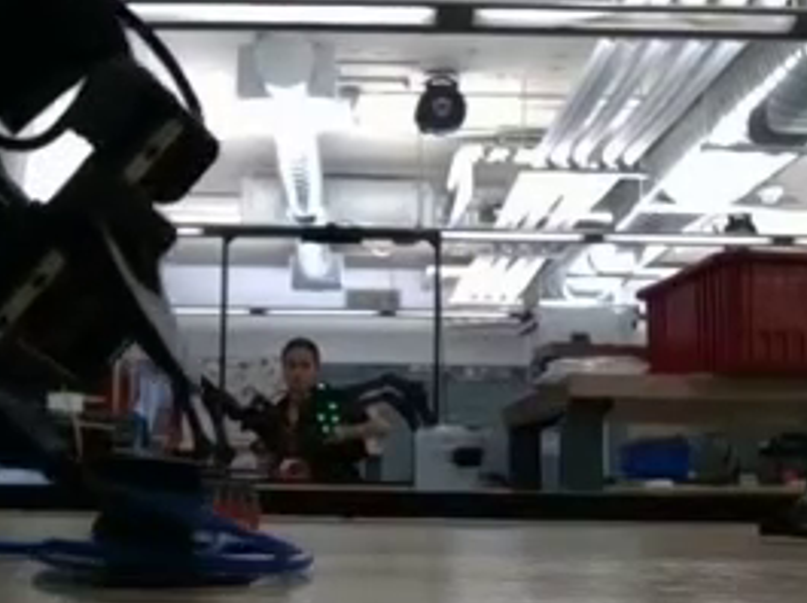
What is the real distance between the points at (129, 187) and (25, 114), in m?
0.097
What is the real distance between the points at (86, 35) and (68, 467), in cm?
18.4
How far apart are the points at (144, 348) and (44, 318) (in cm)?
10.1
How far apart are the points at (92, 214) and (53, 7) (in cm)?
11.8
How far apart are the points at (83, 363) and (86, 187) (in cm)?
11.4
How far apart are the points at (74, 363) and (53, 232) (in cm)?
10.5
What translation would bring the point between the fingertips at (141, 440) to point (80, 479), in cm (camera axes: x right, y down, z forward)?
-1.9, 1.2, -0.4
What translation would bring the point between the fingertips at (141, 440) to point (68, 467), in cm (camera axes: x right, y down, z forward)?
-2.3, 0.9, -0.3
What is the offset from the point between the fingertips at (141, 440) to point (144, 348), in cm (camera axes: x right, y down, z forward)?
0.2, -2.9, -0.4
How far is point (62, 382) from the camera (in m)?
0.430
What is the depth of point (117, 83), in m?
0.322
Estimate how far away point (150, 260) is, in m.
0.352
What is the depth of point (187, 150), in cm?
37.5
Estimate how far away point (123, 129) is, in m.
0.350
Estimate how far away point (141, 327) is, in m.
0.316
